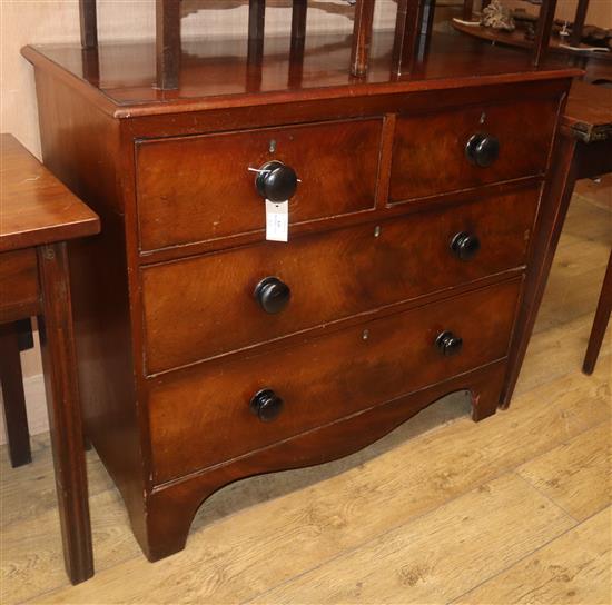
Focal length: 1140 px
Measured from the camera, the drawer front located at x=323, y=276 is 2.27 metres away.
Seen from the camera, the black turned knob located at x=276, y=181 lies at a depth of 2.03 metres.
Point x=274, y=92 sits 2.01 metres from the camera.
